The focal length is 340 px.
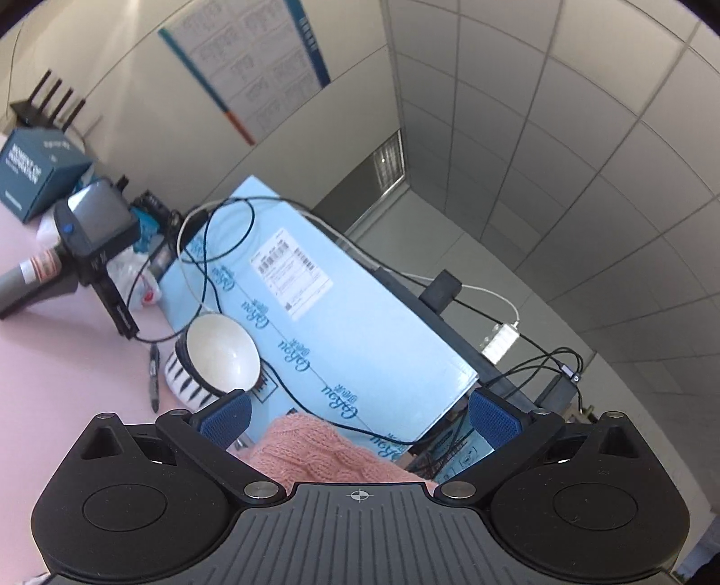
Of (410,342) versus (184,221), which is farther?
(184,221)

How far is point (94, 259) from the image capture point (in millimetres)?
248

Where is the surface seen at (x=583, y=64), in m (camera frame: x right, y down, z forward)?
(1.174, -1.296, 1.111)

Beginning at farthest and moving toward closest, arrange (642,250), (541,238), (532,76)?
(541,238), (642,250), (532,76)

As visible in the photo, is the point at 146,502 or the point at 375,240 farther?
the point at 375,240

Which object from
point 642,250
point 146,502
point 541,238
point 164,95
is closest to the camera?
point 146,502

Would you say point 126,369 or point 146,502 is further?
point 126,369

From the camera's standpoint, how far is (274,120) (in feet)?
6.849

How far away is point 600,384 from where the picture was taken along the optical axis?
3498 millimetres

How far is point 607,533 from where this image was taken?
0.126ft

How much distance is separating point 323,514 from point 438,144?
356.3 centimetres

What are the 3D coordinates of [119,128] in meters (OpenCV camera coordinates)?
(-1.304, -0.982, 1.265)

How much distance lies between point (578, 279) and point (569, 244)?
20.14 inches

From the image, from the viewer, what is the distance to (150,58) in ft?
3.527

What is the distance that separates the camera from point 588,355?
3.682 m

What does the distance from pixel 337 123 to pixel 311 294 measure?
8.736ft

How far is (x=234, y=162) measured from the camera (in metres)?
2.137

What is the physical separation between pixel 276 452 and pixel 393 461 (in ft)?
0.782

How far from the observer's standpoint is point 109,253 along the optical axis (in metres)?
0.263

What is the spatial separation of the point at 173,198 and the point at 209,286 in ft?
6.351

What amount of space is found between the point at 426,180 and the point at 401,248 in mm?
971

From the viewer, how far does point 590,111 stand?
1.355 meters

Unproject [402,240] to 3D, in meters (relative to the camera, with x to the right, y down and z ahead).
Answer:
(0.546, -0.934, 4.429)
